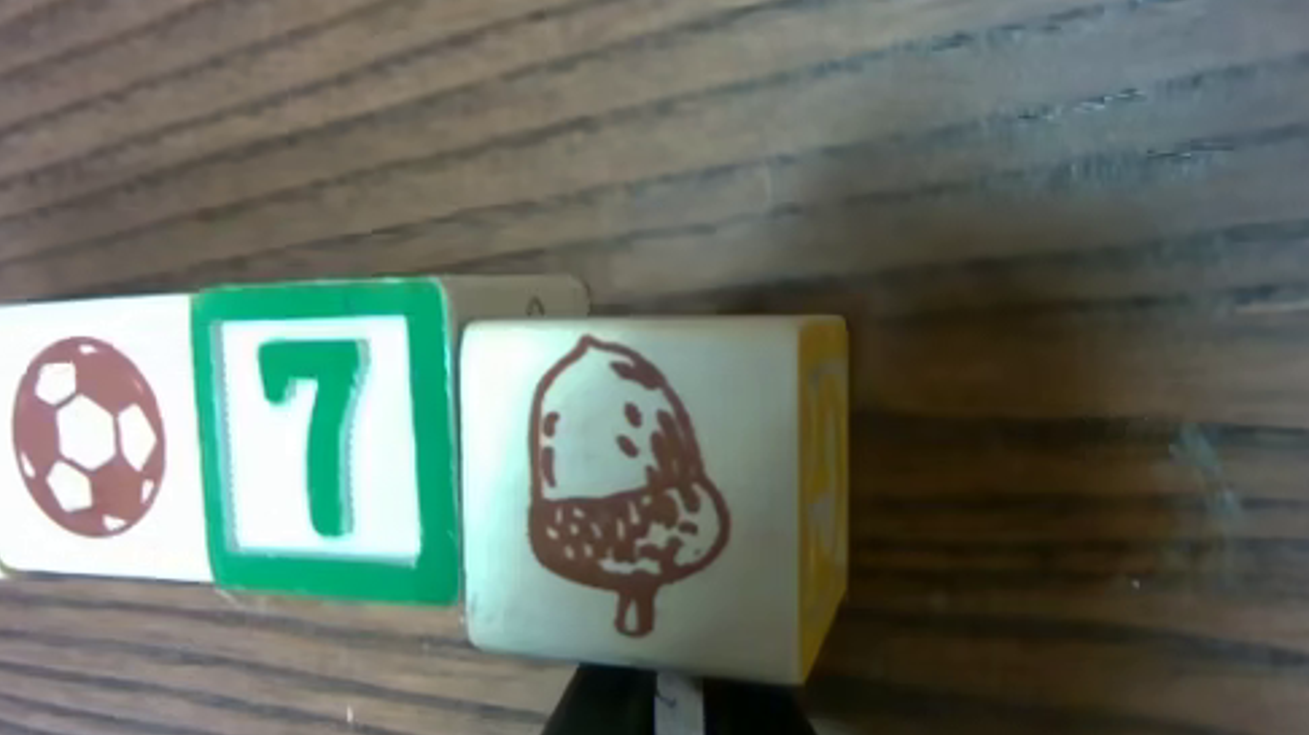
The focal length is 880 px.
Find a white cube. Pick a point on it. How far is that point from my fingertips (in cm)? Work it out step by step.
Where the fingertips would meet: pixel (705, 658), depth ~ 9.5 cm
White cube: pixel (653, 426), depth ~ 7.2 cm
Ahead = object depth - fingertip depth = 7.2 - 9.5 = -2.3 cm
Right of the fingertips ~ -0.4 cm
Down from the fingertips ~ -2.7 cm
Distance = sqrt(ahead**2 + right**2 + down**2) = sqrt((-2.3)**2 + (-0.4)**2 + (-2.7)**2) = 3.6 cm
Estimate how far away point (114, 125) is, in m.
0.127
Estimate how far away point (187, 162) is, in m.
0.123
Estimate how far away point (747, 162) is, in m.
0.100
